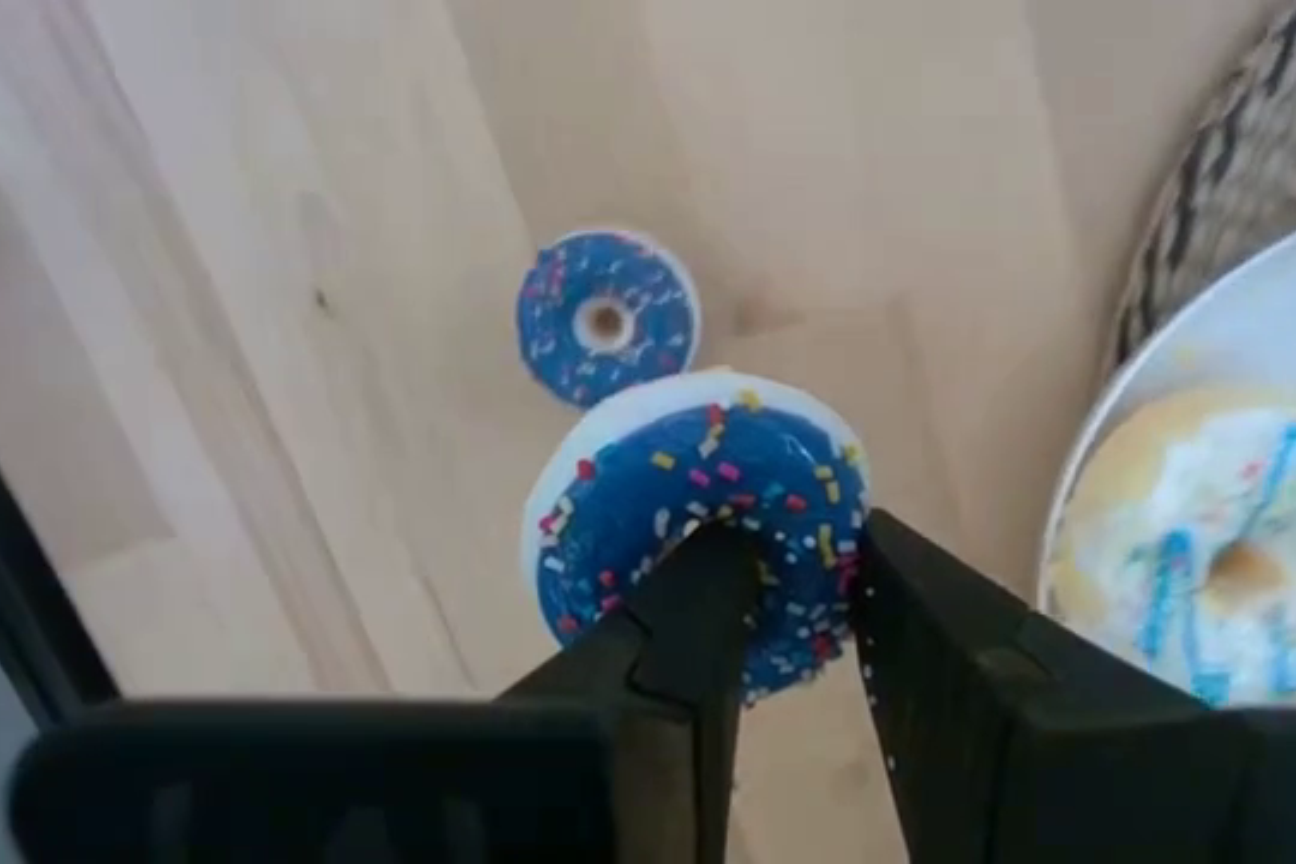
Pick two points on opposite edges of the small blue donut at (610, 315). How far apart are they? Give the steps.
Real span ≈ 4.6 cm
Edges: (522, 343), (688, 278)
Span in pixels = √((688 − 522)² + (343 − 278)²) = 178 px
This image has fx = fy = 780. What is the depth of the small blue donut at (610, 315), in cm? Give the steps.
Depth = focal length × real span ÷ span in pixels = 780 × 4.6 ÷ 178 = 20.2 cm
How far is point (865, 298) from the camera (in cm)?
21.2
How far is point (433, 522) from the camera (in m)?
0.23
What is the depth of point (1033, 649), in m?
0.07
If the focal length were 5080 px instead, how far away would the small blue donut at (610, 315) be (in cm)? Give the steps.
Depth = focal length × real span ÷ span in pixels = 5080 × 4.6 ÷ 178 = 131.3 cm
